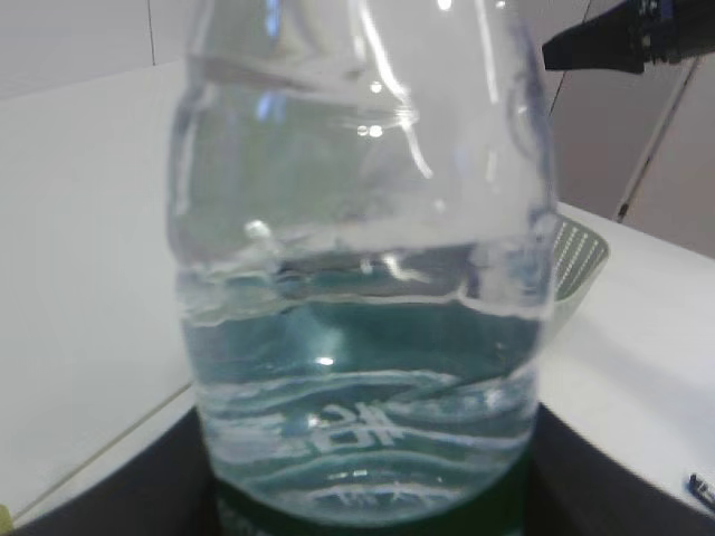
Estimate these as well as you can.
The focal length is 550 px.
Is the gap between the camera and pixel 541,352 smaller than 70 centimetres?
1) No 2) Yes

2

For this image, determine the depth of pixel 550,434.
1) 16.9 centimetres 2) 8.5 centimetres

2

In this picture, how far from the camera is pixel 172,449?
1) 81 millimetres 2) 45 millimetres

1

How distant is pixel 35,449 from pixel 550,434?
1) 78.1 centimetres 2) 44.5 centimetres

2

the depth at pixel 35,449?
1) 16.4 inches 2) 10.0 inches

1

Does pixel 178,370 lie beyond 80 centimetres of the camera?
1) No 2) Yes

1

